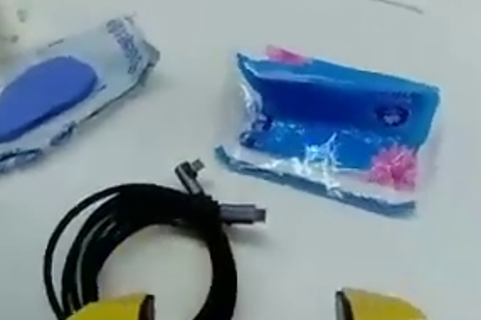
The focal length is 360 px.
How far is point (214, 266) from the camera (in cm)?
18.2
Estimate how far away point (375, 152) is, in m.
0.22
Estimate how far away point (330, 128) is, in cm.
22.7
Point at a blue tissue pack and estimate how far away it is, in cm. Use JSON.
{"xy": [4, 127], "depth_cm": 25.1}
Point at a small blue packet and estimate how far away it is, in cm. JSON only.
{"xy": [332, 130], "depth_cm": 22.6}
